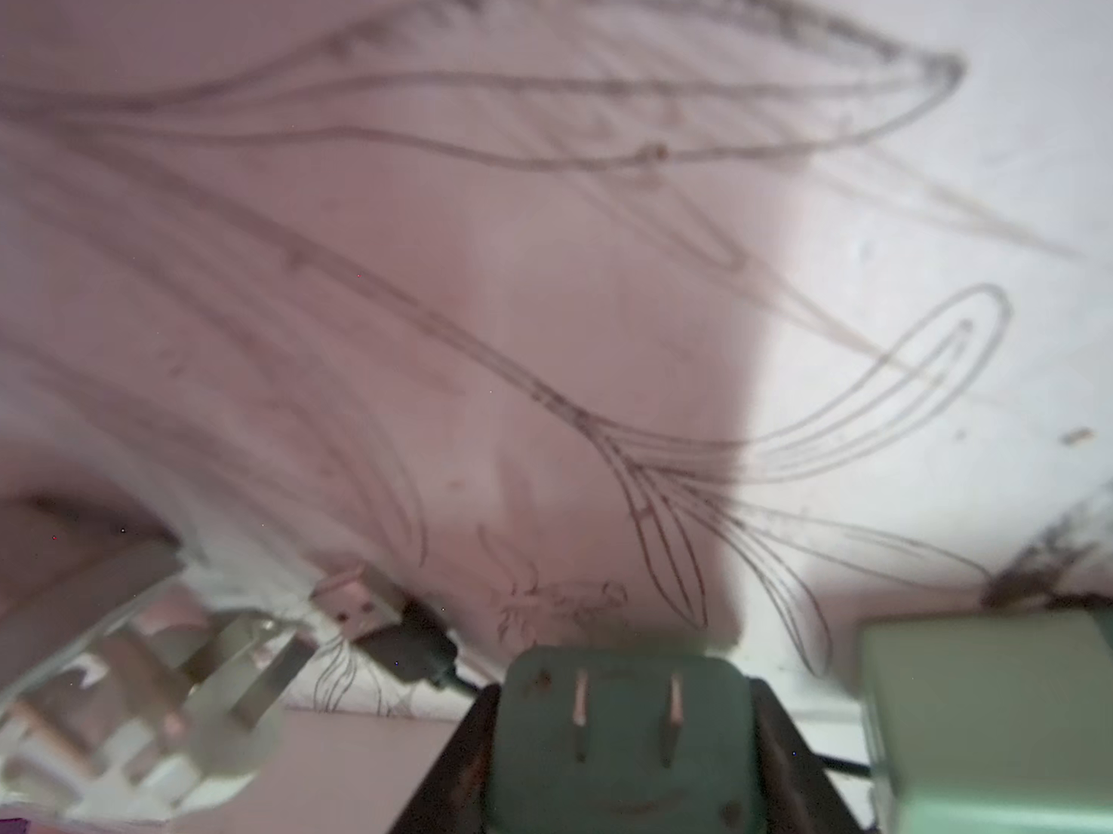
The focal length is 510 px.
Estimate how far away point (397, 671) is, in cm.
10.3
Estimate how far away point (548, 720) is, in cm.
7.9
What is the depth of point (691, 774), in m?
0.075
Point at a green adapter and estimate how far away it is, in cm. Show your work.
Location: (622, 766)
Edges: (491, 762), (756, 766)
Apparent size = √((756 - 491)² + (766 - 762)²) = 265 px
Real size ≈ 4.0 cm
Distance from the camera = focal length × real size / apparent size = 510 × 4.0 / 265 = 7.7 cm
